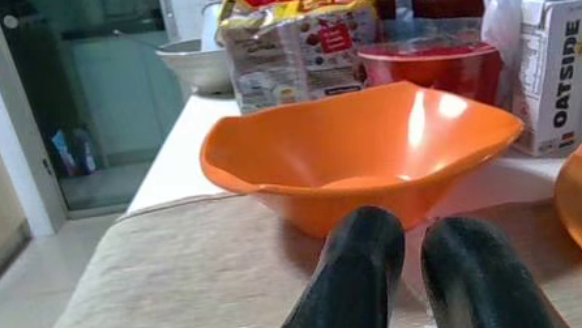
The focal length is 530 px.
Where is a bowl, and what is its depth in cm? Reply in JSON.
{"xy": [352, 152], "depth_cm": 40.3}
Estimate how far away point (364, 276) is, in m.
0.077
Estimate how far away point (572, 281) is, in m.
0.260
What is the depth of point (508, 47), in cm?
40.4
